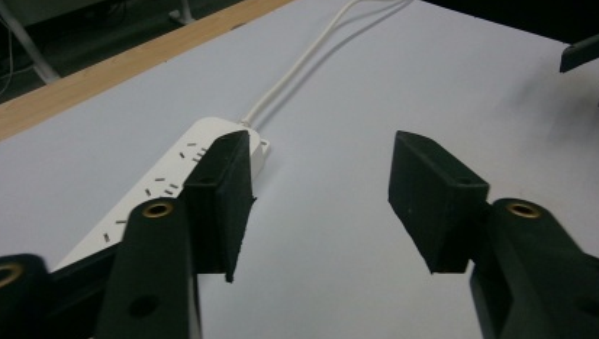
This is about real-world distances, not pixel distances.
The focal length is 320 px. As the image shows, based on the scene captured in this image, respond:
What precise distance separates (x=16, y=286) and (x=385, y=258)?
0.726ft

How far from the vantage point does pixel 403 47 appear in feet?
1.440

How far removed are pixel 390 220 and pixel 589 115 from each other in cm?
28.1

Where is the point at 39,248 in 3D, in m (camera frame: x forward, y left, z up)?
(0.242, 0.202, -0.062)

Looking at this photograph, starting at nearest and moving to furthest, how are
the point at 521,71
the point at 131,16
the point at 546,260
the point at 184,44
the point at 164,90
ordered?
the point at 546,260 → the point at 164,90 → the point at 521,71 → the point at 184,44 → the point at 131,16

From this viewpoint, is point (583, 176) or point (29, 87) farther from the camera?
point (29, 87)

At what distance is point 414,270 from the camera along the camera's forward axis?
23.3 cm

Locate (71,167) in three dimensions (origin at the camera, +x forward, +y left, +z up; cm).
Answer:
(29.3, 21.4, 0.2)

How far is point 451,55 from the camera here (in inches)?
16.69

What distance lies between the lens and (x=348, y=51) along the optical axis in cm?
43.2

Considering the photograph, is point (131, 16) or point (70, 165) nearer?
point (70, 165)

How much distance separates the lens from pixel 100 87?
1.303ft

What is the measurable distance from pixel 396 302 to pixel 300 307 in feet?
0.219

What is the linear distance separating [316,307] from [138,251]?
17.7 cm

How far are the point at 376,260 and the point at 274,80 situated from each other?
0.247 m

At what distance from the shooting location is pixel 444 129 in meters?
0.333

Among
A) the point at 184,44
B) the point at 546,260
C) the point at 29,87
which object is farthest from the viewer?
the point at 29,87

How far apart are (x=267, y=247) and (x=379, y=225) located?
0.092 metres

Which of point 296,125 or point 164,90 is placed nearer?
point 296,125

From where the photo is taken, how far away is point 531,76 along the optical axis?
39.4 centimetres

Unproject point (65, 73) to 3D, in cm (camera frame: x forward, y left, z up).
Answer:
(148.6, 111.7, 46.2)

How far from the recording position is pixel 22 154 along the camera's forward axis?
30.2 centimetres

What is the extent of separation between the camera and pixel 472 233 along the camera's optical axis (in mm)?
80
